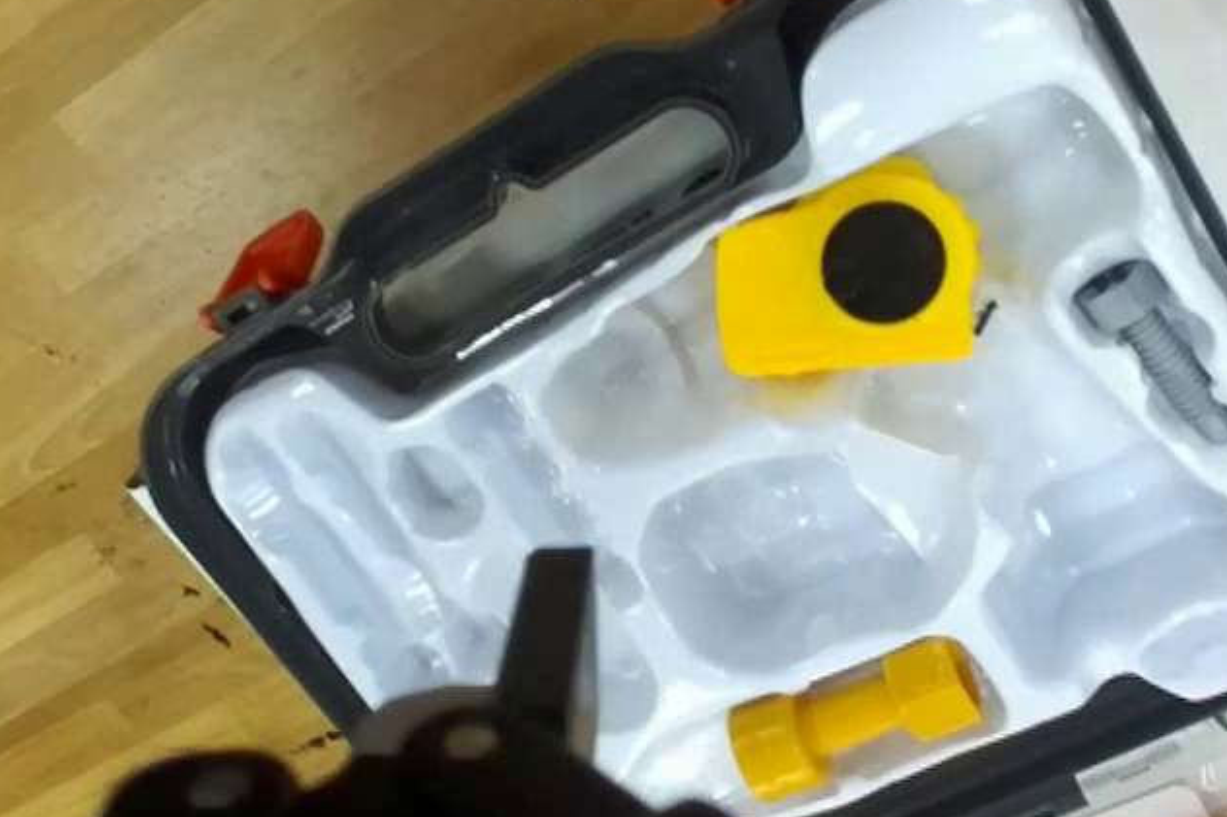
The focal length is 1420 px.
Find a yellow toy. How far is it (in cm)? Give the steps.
Location: (849, 268)
Opposite edges: (716, 278), (975, 254)
Size in pixels = √((975 - 716)² + (278 - 254)²) = 260 px
Actual size ≈ 6.3 cm
Distance = focal length × actual size / size in pixels = 1420 × 6.3 / 260 = 34.4 cm
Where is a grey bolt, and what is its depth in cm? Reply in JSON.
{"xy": [1125, 297], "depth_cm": 32.7}
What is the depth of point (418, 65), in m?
0.489
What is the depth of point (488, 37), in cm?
48.3
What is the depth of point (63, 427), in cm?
56.0
